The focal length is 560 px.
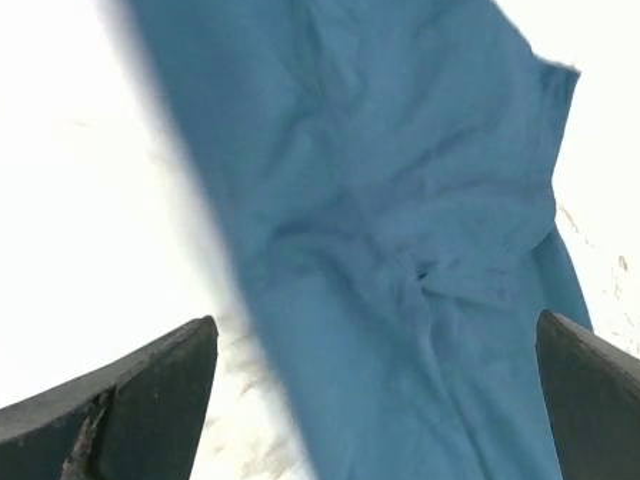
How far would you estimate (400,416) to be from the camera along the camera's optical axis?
0.979 feet

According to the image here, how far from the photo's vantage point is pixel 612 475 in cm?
9.4

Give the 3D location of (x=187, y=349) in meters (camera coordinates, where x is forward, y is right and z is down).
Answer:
(0.131, -0.030, 0.025)

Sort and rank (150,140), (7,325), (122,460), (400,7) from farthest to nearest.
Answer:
1. (400,7)
2. (150,140)
3. (7,325)
4. (122,460)

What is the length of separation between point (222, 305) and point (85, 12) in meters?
0.146

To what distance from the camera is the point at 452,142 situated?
31.3cm

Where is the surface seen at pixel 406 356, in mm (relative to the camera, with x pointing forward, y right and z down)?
(292, 46, 62)

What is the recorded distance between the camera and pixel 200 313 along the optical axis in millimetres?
279

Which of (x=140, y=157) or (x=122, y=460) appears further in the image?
(x=140, y=157)

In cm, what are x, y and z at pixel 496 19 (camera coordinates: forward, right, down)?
(31.9, 10.2, -12.8)

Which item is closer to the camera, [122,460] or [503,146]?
[122,460]

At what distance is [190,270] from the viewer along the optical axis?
0.910 feet

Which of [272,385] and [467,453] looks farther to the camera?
[467,453]

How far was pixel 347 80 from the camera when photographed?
0.953 feet

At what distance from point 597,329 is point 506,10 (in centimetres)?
22.0

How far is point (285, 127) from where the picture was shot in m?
0.272

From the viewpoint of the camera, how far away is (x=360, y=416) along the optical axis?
28.6 centimetres

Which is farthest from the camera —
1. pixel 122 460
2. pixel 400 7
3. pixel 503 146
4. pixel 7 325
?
pixel 503 146

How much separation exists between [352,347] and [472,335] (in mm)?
77

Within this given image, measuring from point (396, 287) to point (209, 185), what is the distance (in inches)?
4.15

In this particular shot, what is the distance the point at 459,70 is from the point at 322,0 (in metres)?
0.087

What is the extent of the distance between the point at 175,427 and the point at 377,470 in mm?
201

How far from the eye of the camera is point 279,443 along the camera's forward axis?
0.955 feet
